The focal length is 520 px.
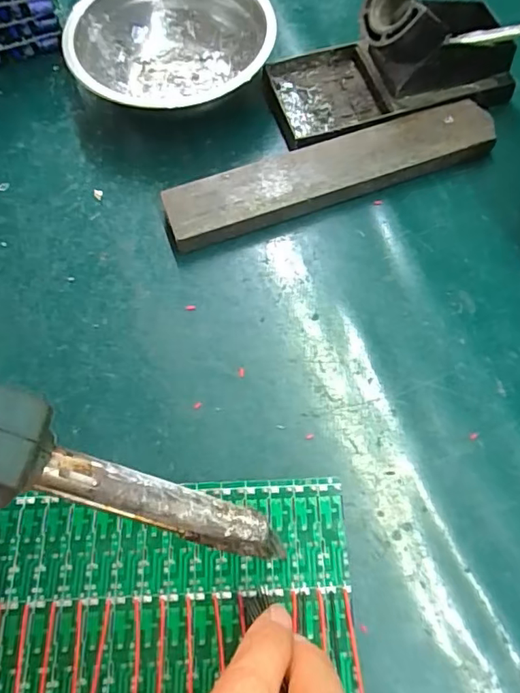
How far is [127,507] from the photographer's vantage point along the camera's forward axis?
6.73 inches

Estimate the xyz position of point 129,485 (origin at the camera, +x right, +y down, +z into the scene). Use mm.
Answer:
(-41, 44, 170)

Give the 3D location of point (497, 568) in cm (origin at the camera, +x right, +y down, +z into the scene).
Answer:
(10.6, 9.8, 23.4)

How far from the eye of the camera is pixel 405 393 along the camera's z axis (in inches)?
10.36

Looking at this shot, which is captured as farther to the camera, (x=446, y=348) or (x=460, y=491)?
(x=446, y=348)

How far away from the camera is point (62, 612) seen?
22.2 cm

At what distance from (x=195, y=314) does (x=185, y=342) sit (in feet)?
0.056

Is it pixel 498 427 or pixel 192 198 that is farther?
pixel 192 198

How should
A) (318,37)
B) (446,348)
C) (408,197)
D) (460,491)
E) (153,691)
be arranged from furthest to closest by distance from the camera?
(318,37), (408,197), (446,348), (460,491), (153,691)

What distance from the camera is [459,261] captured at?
0.941ft

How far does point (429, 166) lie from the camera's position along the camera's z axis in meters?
0.300

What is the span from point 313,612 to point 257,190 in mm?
211

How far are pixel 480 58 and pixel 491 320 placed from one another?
16.5cm

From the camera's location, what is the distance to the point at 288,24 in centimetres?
36.2

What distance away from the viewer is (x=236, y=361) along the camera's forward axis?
0.272 meters

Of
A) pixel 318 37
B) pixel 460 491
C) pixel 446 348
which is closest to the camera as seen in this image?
pixel 460 491

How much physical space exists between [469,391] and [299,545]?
11.5cm

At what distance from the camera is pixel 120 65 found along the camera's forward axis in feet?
1.121

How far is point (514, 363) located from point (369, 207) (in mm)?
119

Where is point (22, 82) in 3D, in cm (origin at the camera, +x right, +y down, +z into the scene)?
(-16.1, -18.0, 34.6)

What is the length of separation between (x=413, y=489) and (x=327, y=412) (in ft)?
0.174

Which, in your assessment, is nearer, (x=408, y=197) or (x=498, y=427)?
(x=498, y=427)

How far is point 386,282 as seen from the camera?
0.285m
